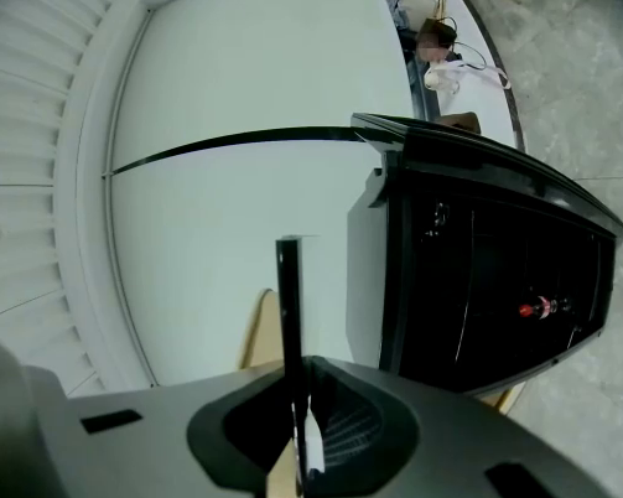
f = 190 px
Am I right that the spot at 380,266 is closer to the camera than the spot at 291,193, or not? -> Yes
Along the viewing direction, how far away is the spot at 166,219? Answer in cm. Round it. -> 93
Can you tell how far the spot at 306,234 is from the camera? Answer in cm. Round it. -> 93
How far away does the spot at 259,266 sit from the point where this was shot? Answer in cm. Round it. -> 95
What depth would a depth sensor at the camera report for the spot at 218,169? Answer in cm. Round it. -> 90
